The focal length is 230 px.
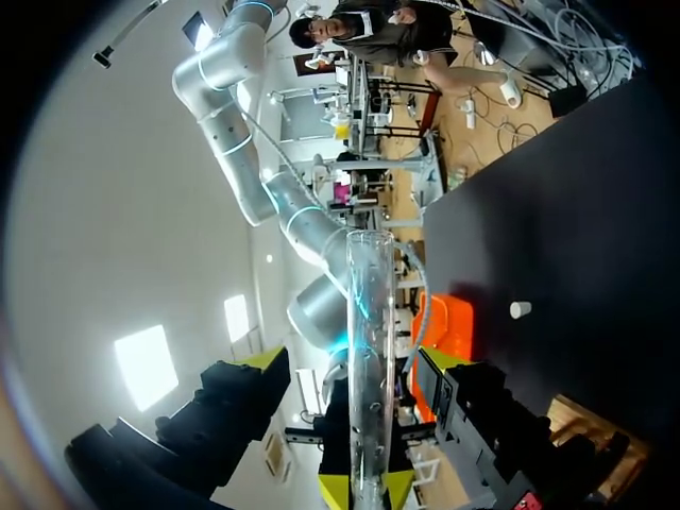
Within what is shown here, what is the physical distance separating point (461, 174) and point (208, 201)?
2.802 m

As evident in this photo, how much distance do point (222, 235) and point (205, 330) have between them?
1.321 m

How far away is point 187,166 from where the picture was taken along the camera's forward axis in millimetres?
1836

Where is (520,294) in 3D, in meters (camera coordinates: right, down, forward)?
(0.238, 0.041, 0.252)

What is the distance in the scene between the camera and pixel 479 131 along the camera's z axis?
1207 mm

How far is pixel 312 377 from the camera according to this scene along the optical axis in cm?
544.8

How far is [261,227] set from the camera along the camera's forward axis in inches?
159.98

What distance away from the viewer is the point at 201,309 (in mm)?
2103

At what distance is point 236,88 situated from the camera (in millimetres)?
2434

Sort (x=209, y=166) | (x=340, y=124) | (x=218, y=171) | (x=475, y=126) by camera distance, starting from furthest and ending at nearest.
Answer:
(x=340, y=124), (x=218, y=171), (x=209, y=166), (x=475, y=126)

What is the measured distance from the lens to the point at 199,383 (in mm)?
1745

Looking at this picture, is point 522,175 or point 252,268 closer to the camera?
point 522,175

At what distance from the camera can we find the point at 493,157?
114.3cm

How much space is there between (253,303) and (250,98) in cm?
392.2

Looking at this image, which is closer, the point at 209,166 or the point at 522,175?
the point at 522,175

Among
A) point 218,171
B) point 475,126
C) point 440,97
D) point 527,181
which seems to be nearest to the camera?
point 527,181

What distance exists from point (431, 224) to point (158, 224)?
218.5cm

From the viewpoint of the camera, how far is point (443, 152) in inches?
72.44

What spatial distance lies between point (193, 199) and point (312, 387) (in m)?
5.373

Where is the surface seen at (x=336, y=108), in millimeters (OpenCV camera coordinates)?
(-302, -3131, 3702)

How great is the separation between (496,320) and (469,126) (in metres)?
1.635

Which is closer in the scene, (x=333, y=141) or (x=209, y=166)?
(x=209, y=166)

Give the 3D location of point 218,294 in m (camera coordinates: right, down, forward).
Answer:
(-1.706, 0.370, 2.524)
